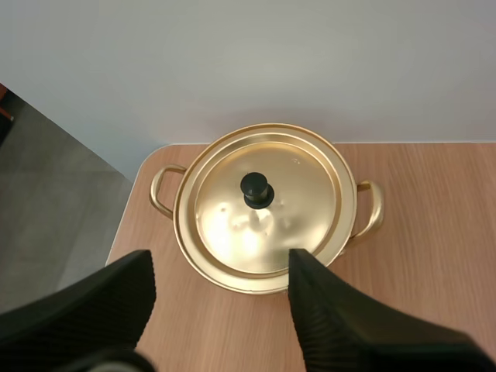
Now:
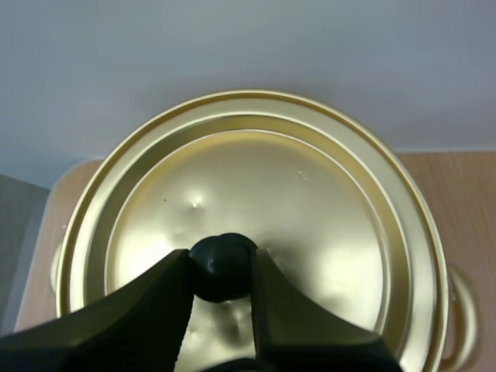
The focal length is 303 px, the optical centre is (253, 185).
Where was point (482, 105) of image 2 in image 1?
[420, 114]
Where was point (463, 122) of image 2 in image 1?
[415, 129]
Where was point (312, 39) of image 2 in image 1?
[316, 69]
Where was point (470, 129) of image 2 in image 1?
[423, 134]
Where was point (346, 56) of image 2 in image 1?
[334, 79]
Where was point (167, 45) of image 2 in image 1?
[246, 70]
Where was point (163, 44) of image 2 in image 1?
[245, 69]
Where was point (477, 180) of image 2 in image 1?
[427, 166]
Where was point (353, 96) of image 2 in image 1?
[342, 104]
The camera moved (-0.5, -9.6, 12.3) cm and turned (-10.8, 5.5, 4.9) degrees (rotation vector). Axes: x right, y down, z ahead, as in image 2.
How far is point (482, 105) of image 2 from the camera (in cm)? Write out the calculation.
In image 1: (420, 114)
Lens distortion: small
With the camera's turn undone = (420, 114) rotated by (10.8, -5.5, -4.9) degrees = (384, 42)
Parallax in x = 384 - 482 = -98 px
Pixels from centre = 384 - 253 = 131 px
Depth = (focal length * move right - pixels from centre * move ahead) / parallax = (303 * (-0.5) - 131 * 12.3) / (-98) = (-151.5 - 1611.3) / (-98) = -1762.8 / (-98) = 18.0 cm
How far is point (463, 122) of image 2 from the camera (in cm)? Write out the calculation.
In image 1: (415, 129)
Lens distortion: small
With the camera's turn undone = (415, 129) rotated by (10.8, -5.5, -4.9) degrees = (380, 58)
Parallax in x = 380 - 463 = -83 px
Pixels from centre = 380 - 253 = 127 px
Depth = (focal length * move right - pixels from centre * move ahead) / parallax = (303 * (-0.5) - 127 * 12.3) / (-83) = (-151.5 - 1562.1) / (-83) = -1713.6 / (-83) = 20.6 cm
